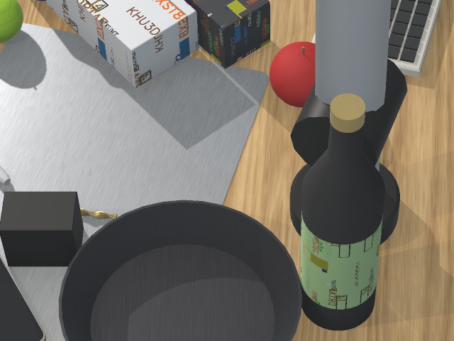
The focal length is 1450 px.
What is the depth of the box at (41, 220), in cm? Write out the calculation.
Physical size ≈ 8.1 cm
Edge pixels: (41, 191), (41, 266)
Size in the image = 266 - 191 = 75 px
Depth = focal length * physical size / size in the image = 1450 * 8.1 / 75 = 156.6 cm
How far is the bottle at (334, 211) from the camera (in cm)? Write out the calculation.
Physical size ≈ 7.4 cm
Edge pixels: (301, 209), (382, 214)
Size in the image = sqrt((382 - 301)^2 + (214 - 209)^2) = 81 px
Depth = focal length * physical size / size in the image = 1450 * 7.4 / 81 = 132.5 cm
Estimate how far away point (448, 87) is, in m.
1.646
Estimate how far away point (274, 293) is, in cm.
146.9
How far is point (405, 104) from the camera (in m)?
1.633
